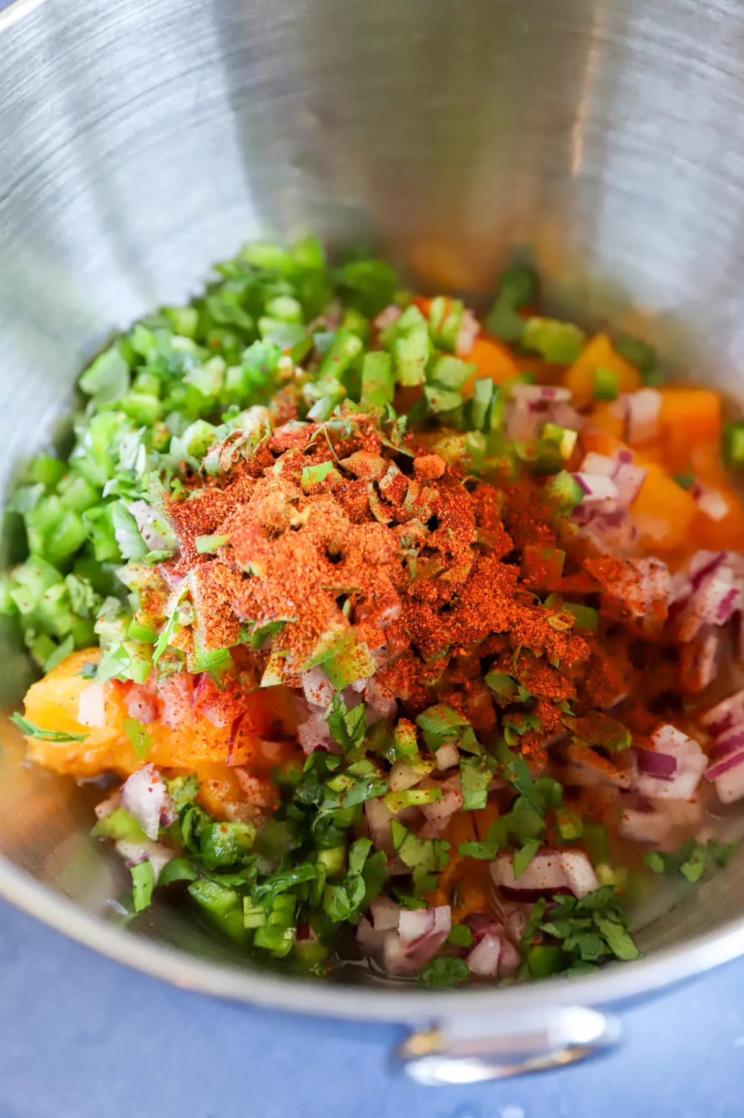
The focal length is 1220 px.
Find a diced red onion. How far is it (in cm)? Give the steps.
Position in the image: (147, 799)
Opposite edges: (140, 770), (155, 838)
Apparent size = sqrt((155 - 140)**2 + (838 - 770)**2) = 70 px
Real size ~ 1.1 cm
Depth = focal length * real size / apparent size = 1220 * 1.1 / 70 = 19.2 cm
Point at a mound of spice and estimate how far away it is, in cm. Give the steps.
Position in the image: (393, 577)
Opposite edges: (171, 503), (631, 667)
Apparent size = sqrt((631 - 171)**2 + (667 - 503)**2) = 488 px
Real size ~ 7.3 cm
Depth = focal length * real size / apparent size = 1220 * 7.3 / 488 = 18.2 cm
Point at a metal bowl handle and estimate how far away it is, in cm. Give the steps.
Position in the image: (506, 1045)
Opposite edges: (398, 1059), (617, 1027)
Apparent size = sqrt((617 - 398)**2 + (1059 - 1027)**2) = 221 px
Real size ~ 2.7 cm
Depth = focal length * real size / apparent size = 1220 * 2.7 / 221 = 14.9 cm
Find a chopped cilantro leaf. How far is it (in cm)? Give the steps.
Position in the image: (692, 859)
Opposite edges: (646, 864), (735, 852)
Apparent size = sqrt((735 - 646)**2 + (864 - 852)**2) = 90 px
Real size ~ 1.4 cm
Depth = focal length * real size / apparent size = 1220 * 1.4 / 90 = 19.0 cm
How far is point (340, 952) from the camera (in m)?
0.188
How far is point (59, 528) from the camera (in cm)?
20.3
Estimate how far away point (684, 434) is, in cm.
22.7
